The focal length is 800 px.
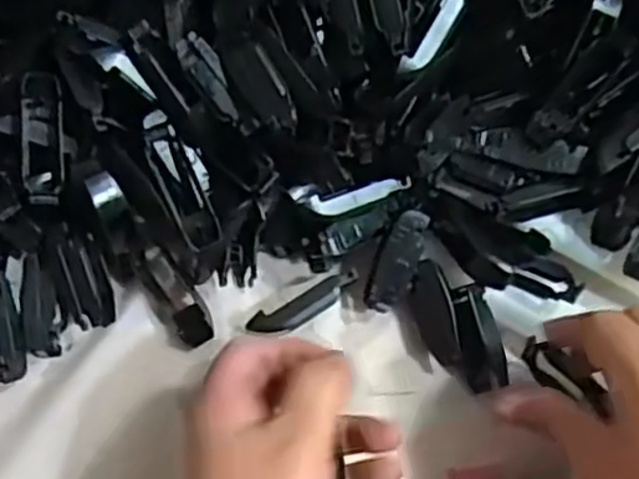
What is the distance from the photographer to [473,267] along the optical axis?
0.372 meters

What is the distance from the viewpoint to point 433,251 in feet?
1.260

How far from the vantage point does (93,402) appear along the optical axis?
0.358 m

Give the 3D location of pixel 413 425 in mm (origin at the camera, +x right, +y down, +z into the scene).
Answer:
(43, 86, 365)

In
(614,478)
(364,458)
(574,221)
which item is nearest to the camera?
(614,478)

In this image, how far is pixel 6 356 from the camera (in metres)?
0.348

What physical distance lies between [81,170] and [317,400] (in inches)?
6.15

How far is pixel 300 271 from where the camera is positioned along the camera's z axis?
0.391 m

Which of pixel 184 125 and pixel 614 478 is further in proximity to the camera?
pixel 184 125

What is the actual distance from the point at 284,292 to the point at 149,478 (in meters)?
0.107

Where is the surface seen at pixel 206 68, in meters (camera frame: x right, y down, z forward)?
(-0.048, -0.073, 0.352)

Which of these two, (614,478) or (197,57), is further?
(197,57)

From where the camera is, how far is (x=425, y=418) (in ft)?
1.202

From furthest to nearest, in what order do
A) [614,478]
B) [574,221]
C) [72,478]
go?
1. [574,221]
2. [72,478]
3. [614,478]

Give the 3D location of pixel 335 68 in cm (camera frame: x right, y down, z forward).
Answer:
(0.7, -7.6, 36.9)

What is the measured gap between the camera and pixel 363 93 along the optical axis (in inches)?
14.24

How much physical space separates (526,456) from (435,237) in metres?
0.109

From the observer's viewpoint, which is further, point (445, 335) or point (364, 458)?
point (445, 335)

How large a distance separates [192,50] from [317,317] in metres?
0.134

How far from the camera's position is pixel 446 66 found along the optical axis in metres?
0.384

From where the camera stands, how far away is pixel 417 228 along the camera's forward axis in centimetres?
36.8

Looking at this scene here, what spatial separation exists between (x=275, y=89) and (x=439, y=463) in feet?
0.597

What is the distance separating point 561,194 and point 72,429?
0.806ft
